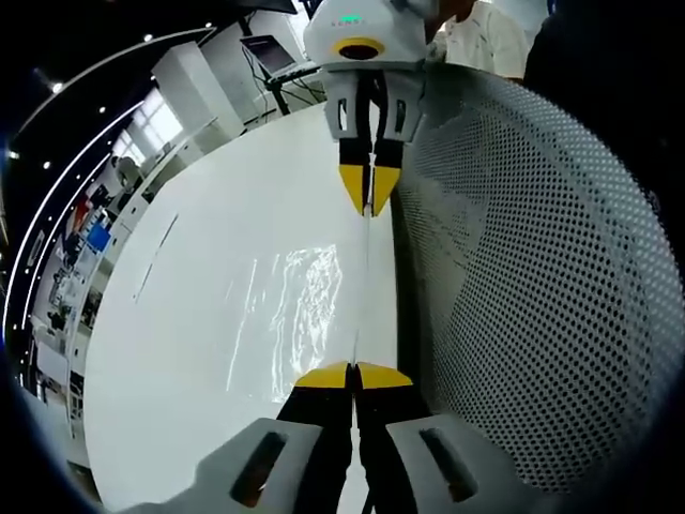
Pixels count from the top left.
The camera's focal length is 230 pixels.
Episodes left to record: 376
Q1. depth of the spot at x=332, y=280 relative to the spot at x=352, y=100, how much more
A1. Close to 9.0 cm.

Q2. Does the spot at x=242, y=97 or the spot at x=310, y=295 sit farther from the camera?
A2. The spot at x=242, y=97 sits farther back.

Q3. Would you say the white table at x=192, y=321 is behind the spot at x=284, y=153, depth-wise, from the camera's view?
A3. no

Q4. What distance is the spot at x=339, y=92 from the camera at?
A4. Depth: 14.0 cm.

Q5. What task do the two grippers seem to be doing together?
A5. Holding something thin and clear between them

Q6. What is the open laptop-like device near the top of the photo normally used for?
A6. Computing work

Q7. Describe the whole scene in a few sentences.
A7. Two grippers with yellow-tipped black jaws face each other over a glossy white table, with something thin and clear between them. A grey perforated mesh surface curves along the right side. In the background is a room with a dark ceiling, bright lights, cluttered counters and people partly in view.

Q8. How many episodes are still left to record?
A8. There are 376 episodes left to record.

